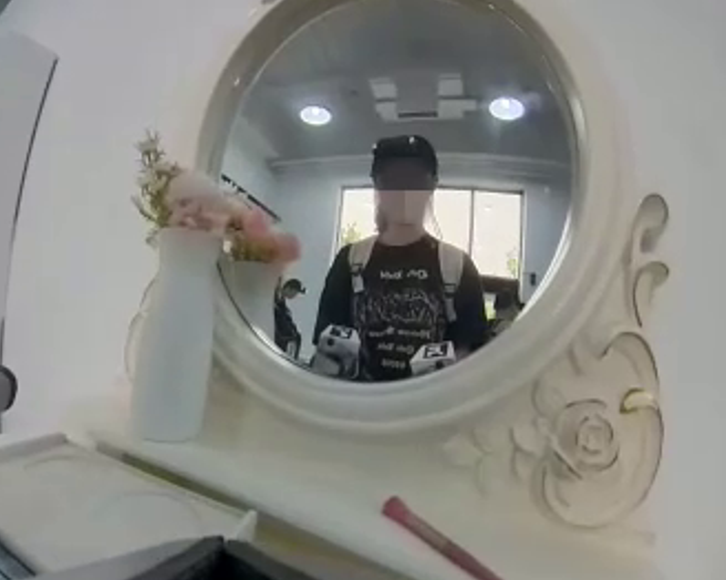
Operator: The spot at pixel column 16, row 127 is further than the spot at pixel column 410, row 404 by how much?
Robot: Something like 34.7 cm.
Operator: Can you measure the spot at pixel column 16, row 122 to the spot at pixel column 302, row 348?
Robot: Approximately 115.6 cm.
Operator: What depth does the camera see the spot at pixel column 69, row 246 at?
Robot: It's roughly 54.7 cm from the lens.
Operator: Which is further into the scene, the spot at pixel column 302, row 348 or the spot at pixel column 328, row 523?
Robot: The more distant is the spot at pixel column 302, row 348.
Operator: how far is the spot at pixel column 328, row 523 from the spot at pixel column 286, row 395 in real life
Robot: 15.4 cm or so.
